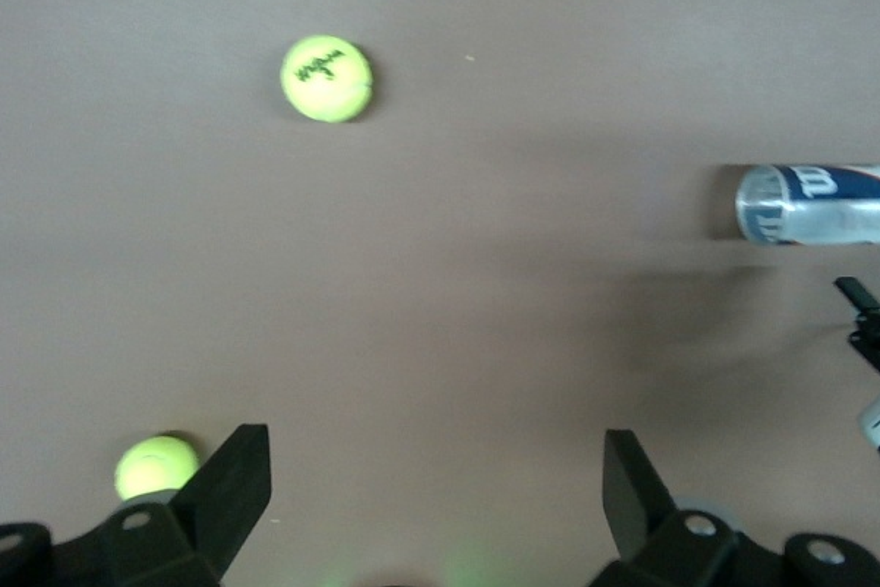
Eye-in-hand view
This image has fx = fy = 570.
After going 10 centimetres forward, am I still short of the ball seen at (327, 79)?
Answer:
yes
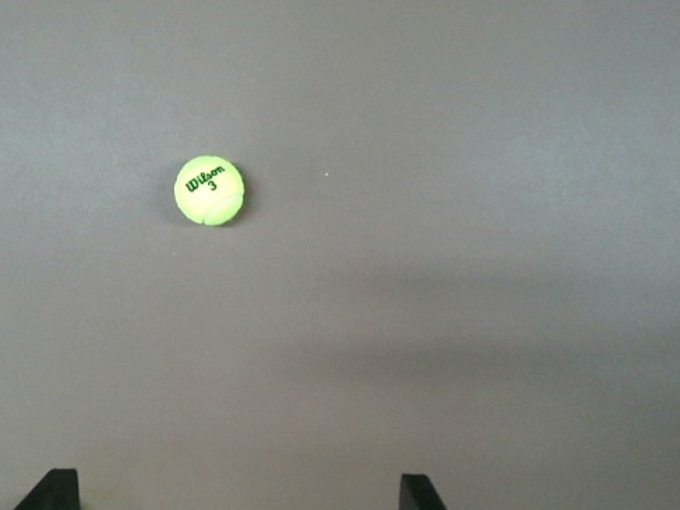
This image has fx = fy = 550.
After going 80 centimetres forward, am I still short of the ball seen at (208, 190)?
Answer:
no
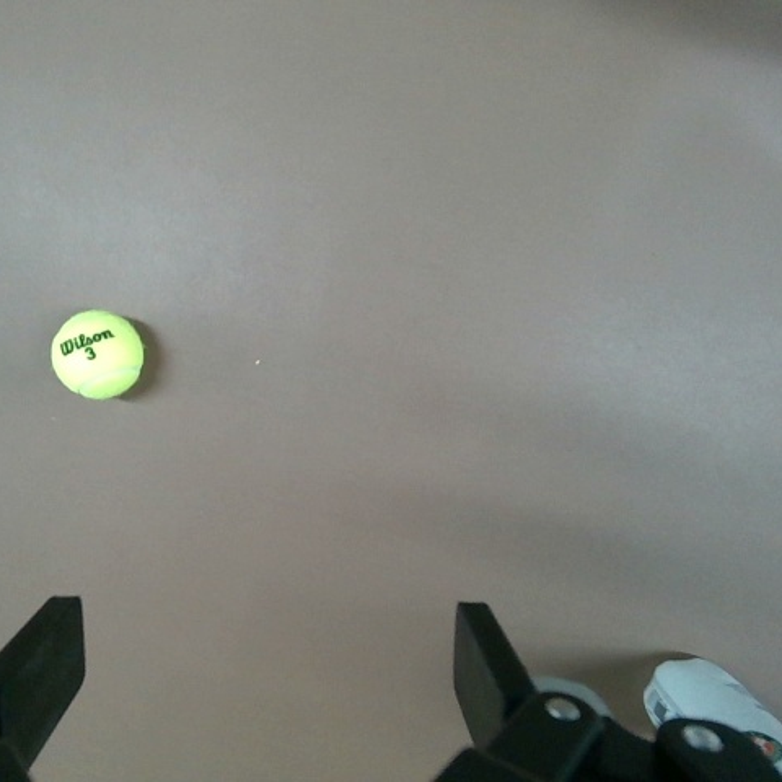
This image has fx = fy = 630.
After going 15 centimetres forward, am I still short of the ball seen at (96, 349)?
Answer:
yes
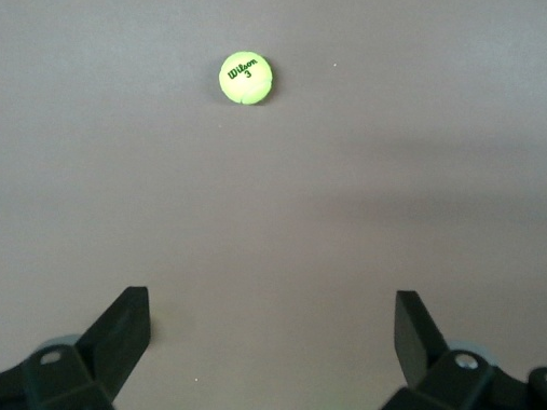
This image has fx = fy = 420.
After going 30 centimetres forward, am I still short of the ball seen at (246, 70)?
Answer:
yes
